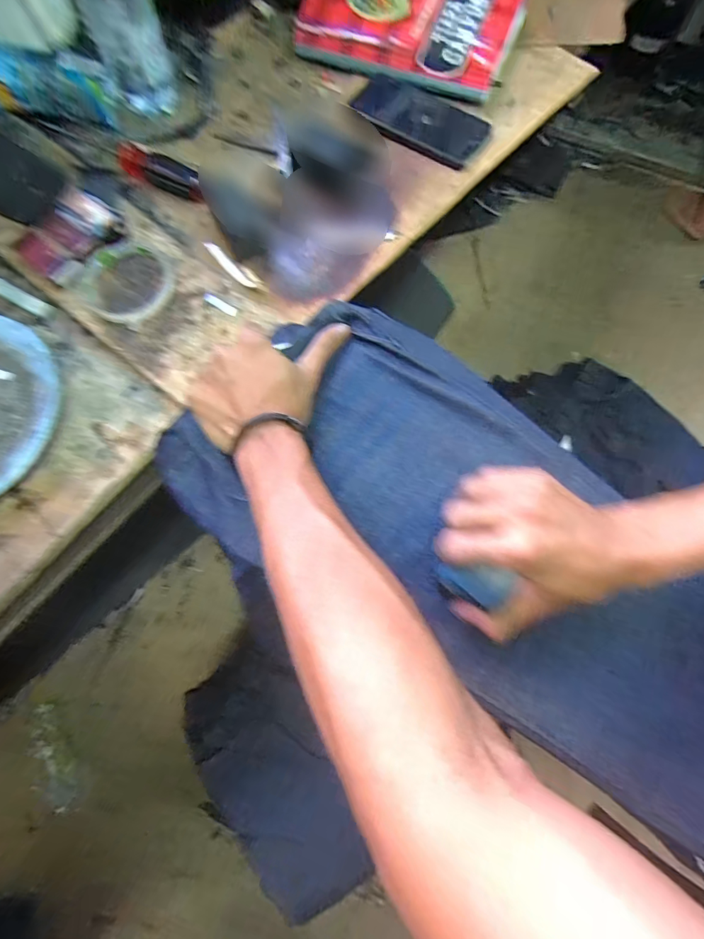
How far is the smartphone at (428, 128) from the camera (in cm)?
50.8
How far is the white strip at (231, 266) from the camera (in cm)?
45.0
